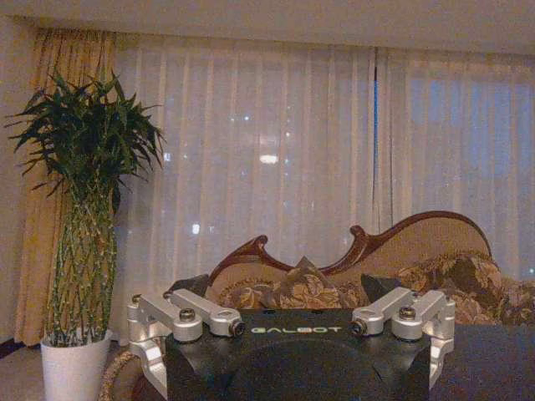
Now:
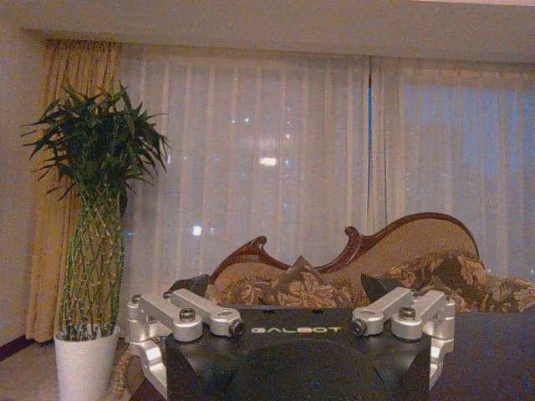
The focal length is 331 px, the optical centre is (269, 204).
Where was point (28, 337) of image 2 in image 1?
[16, 341]
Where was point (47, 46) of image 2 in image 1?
[37, 35]
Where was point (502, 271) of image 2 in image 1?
[513, 272]
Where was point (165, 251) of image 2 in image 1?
[161, 251]
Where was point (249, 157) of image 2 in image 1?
[249, 154]
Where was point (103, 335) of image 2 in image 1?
[93, 340]
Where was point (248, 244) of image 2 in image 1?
[248, 244]
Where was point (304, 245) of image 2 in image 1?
[307, 245]
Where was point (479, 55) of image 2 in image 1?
[490, 46]
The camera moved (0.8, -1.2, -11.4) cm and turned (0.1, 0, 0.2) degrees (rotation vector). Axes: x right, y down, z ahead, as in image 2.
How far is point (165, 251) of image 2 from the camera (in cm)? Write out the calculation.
Same point in image 1: (161, 251)
Lens distortion: small
Corrected for the turn = (161, 251) rotated by (-0.1, 0, -0.2) degrees = (161, 252)
Parallax in x = 161 - 165 = -4 px, too small to triangulate
Estimated depth ≈ 262.5 cm
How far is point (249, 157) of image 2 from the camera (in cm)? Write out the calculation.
Same point in image 1: (249, 154)
Lens distortion: small
Corrected for the turn = (249, 154) rotated by (-0.1, 0, -0.2) degrees = (249, 155)
Parallax in y = 155 - 157 = -2 px, too small to triangulate
Estimated depth ≈ 268.2 cm
